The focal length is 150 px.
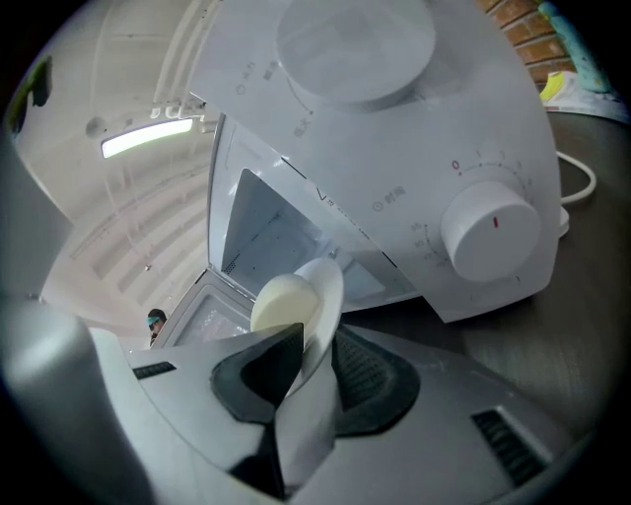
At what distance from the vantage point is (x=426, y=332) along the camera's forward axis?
11.7 centimetres

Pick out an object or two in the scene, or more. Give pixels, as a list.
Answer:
- white dial [491, 232]

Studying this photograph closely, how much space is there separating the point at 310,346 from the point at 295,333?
2.1 centimetres

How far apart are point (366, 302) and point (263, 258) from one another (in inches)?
11.36

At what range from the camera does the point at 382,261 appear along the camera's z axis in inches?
4.80

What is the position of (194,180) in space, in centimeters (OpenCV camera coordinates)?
(-292.0, -168.6, 274.1)

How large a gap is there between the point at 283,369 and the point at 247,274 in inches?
11.62

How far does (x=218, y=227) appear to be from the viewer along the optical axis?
0.176m

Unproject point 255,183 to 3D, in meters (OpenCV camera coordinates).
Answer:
(-0.064, -0.069, 0.139)

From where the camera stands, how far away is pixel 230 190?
0.123 metres

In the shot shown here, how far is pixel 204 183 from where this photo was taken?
10.369 feet

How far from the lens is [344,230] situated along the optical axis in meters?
0.113

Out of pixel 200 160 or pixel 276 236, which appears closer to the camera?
pixel 276 236

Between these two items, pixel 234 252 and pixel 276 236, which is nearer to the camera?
pixel 234 252

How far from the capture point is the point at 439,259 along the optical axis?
0.210 ft

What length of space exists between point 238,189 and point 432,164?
0.469 ft

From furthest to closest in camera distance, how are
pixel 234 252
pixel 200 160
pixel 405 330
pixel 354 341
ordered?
1. pixel 200 160
2. pixel 234 252
3. pixel 405 330
4. pixel 354 341

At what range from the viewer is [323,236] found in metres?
0.475
